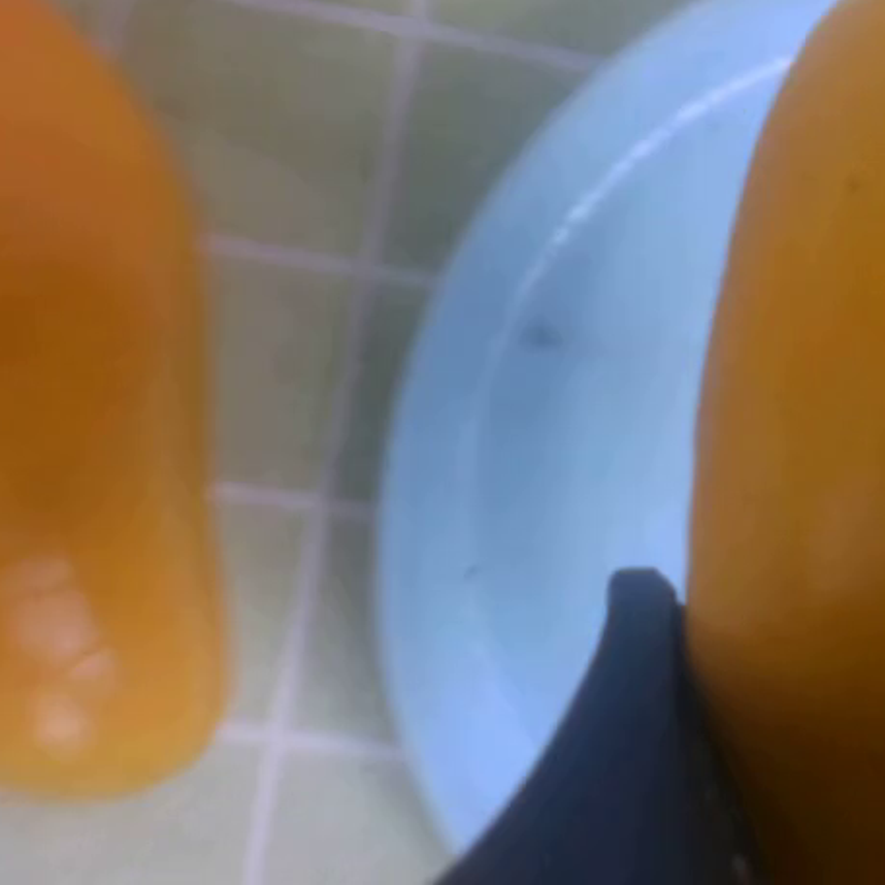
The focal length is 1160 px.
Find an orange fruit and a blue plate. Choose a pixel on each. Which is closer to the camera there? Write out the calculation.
Orange fruit: pixel (53, 400), depth: about 13.7 cm
Blue plate: pixel (521, 480), depth: about 19.4 cm
Compare the depths: 13.7 < 19.4
Closer: orange fruit
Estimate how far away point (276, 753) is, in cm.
19.8
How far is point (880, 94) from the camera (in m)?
0.081
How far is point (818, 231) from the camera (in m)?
0.083
